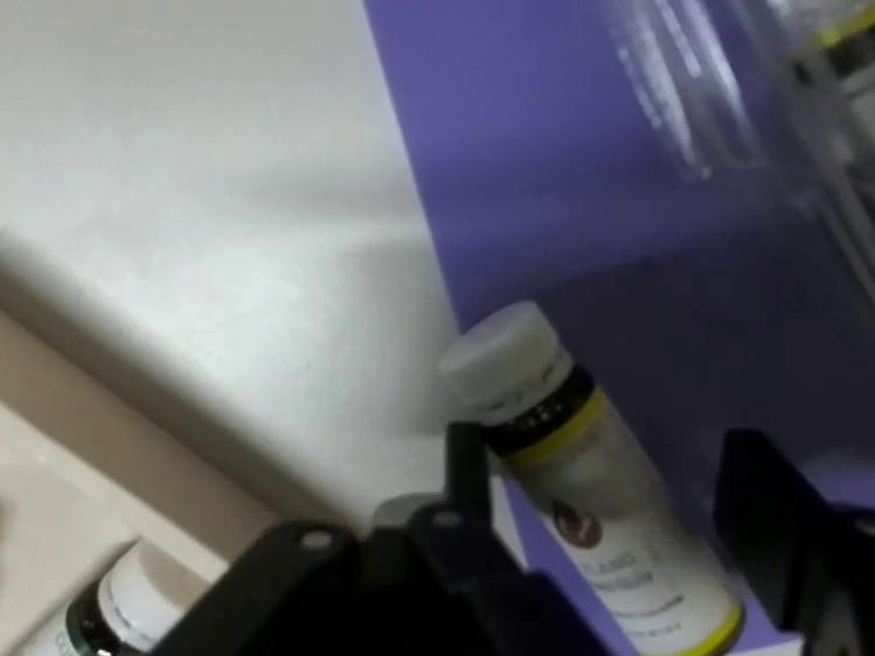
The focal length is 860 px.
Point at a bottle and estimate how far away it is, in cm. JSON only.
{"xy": [634, 542], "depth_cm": 16.0}
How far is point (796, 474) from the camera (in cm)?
14.2
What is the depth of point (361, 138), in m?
0.160
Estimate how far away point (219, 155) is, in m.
0.162
